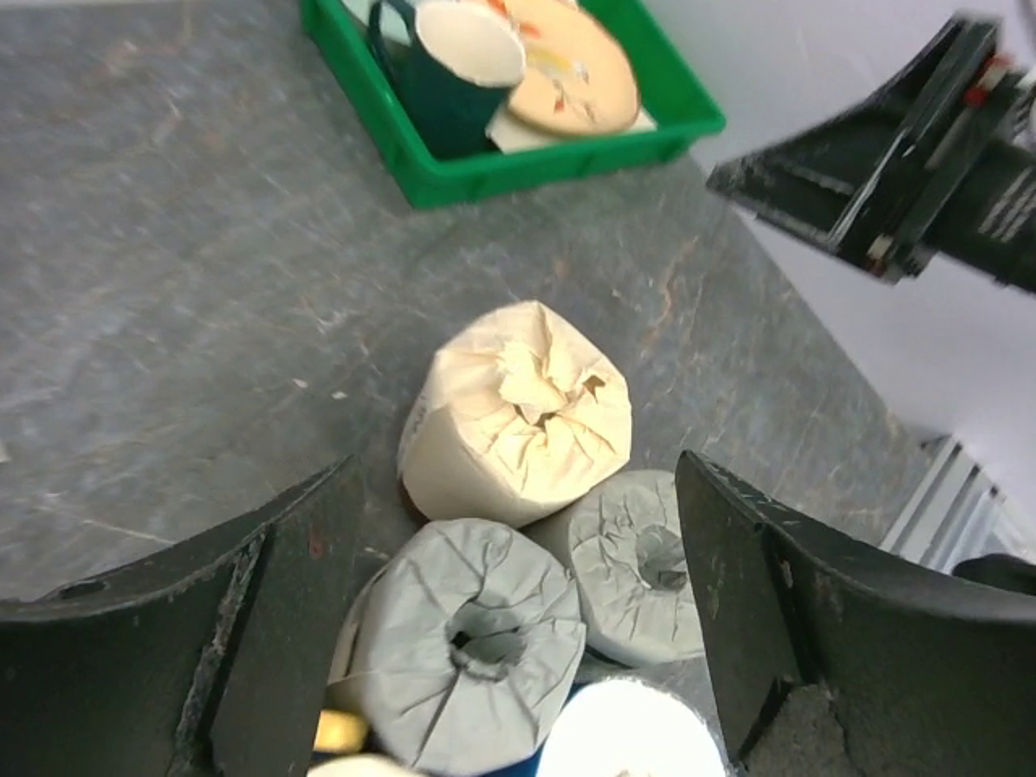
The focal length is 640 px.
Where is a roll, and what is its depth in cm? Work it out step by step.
Pixel: (617, 541)
Edge pixels: (597, 487), (629, 665)
Size in the image = sqrt((629 - 597)**2 + (665 - 487)**2) = 181 px
Actual size ~ 9.1 cm
Depth = focal length * actual size / size in the image = 640 * 9.1 / 181 = 32.2 cm
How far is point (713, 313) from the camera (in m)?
0.61
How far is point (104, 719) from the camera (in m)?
0.06
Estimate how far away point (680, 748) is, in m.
0.31
